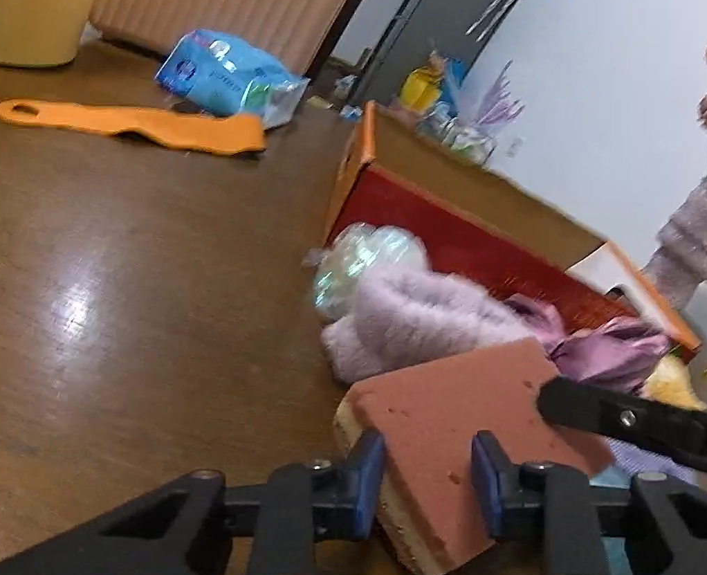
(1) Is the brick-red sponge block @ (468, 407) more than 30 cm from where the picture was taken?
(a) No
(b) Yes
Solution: (a)
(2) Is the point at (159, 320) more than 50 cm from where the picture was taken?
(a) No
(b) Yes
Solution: (a)
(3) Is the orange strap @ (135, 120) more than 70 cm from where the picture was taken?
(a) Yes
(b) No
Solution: (b)
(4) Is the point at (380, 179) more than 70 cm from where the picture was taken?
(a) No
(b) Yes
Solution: (a)
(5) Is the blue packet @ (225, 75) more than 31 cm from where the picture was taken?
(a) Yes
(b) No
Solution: (a)
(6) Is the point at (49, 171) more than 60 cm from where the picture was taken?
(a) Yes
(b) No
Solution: (b)
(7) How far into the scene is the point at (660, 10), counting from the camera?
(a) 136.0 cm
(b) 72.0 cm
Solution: (a)
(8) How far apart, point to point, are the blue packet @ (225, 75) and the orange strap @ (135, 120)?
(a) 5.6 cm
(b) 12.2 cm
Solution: (b)
